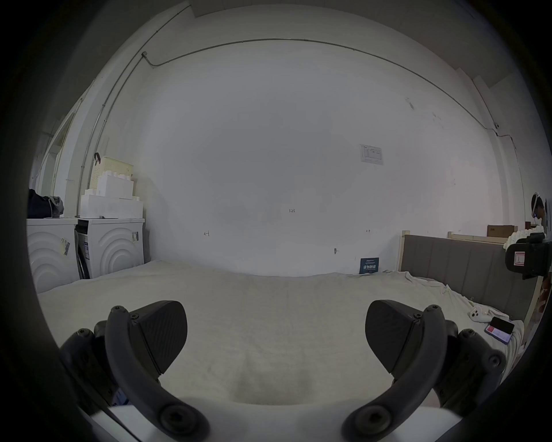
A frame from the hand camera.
### Could you tell me how far apart pixel column 195, row 313 and pixel column 398, row 189 really are?
165.5 centimetres

### Compute the depth difference, pixel column 398, row 189 minus pixel column 281, row 360.
81.2 centimetres

### Work out how far pixel column 195, row 313 is from the camera's viewpoint.
51.6 centimetres

### Where along the depth axis is pixel column 191, row 143, counting from the camera?
120.1 centimetres

